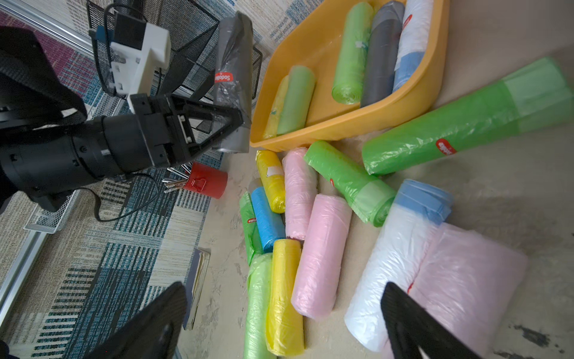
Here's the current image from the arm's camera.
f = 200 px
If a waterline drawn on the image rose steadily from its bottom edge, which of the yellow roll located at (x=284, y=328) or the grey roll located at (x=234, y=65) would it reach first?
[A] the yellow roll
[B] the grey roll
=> [A] the yellow roll
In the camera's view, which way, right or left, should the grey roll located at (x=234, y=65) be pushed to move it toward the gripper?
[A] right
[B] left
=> [A] right
